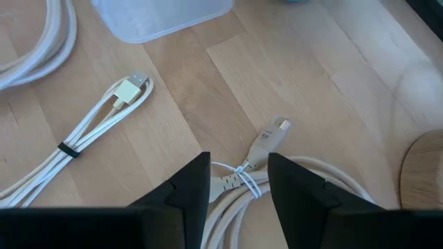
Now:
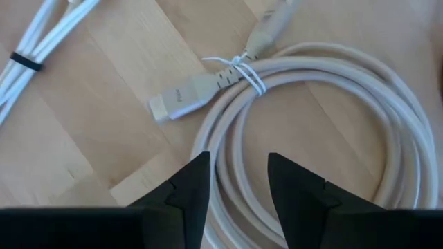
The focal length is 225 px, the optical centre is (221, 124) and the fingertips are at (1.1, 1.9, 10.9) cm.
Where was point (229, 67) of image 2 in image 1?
[234, 174]
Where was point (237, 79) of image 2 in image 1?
[239, 185]
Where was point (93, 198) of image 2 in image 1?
out of view
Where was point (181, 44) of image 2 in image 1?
[195, 147]
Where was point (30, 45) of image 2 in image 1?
[75, 138]
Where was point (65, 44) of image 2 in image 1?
[103, 139]
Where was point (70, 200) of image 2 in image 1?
out of view
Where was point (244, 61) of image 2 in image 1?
[245, 170]
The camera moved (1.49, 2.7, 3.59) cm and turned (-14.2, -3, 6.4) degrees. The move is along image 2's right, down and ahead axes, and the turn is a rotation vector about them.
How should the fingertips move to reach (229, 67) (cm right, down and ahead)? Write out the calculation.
In image 1: (234, 174)
Lens distortion: small
With the camera's turn undone = (234, 174) rotated by (14.2, 3, -6.4) degrees = (248, 115)
Disparity in y = 115 - 67 = 48 px
Pixels from centre = 115 - 124 = -9 px
Depth = (focal length * move down - pixels from centre * move ahead) / disparity = (225 * 2.7 - (-9) * 3.59) / 48 = (607.5 - (-32.31)) / 48 = 639.81 / 48 = 13.3 cm
Right of the camera = (x - centre x) * depth / focal length = (229 - 221) * 13.3 / 225 = 0.5 cm
Down from the camera = (y - centre y) * depth / focal length = (67 - 124) * 13.3 / 225 = -3.4 cm
From the fingertips = (right, down, depth) - fingertips = (0.5, -3.4, 13.3) - (1.1, 1.9, 10.9) = (-0.6, -5.3, 2.4) cm
Between the fingers? no
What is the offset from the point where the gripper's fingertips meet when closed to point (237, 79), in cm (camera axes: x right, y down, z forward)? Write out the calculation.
In image 1: (239, 185)
Lens distortion: small
With the camera's turn undone = (239, 185) rotated by (14.2, 3, -6.4) degrees = (254, 125)
Disparity in y = 125 - 79 = 46 px
Pixels from centre = 125 - 124 = 1 px
Depth = (focal length * move down - pixels from centre * move ahead) / disparity = (225 * 2.7 - 1 * 3.59) / 46 = (607.5 - 3.59) / 46 = 603.91 / 46 = 13.1 cm
Right of the camera = (x - centre x) * depth / focal length = (237 - 221) * 13.1 / 225 = 0.9 cm
Down from the camera = (y - centre y) * depth / focal length = (79 - 124) * 13.1 / 225 = -2.6 cm
From the fingertips = (right, down, depth) - fingertips = (0.9, -2.6, 13.1) - (1.1, 1.9, 10.9) = (-0.2, -4.5, 2.2) cm
Between the fingers? no
